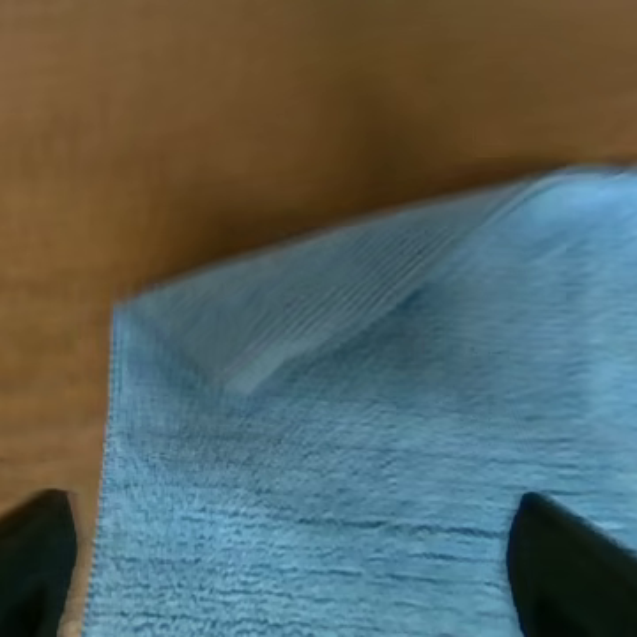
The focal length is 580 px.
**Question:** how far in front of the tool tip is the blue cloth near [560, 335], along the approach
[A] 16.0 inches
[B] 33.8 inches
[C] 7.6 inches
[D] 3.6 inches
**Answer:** [D]

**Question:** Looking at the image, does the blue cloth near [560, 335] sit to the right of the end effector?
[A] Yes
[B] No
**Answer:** [A]

